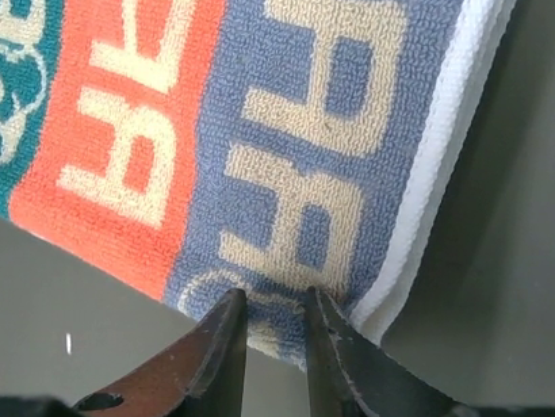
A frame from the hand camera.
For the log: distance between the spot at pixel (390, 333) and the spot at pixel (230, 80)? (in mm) 85
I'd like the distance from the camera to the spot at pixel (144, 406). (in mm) 69
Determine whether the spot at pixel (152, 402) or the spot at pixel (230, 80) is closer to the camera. spot at pixel (152, 402)
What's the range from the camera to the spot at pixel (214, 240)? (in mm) 156
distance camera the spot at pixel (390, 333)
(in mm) 147
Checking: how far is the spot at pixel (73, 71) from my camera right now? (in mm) 178
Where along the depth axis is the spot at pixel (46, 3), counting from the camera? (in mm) 178
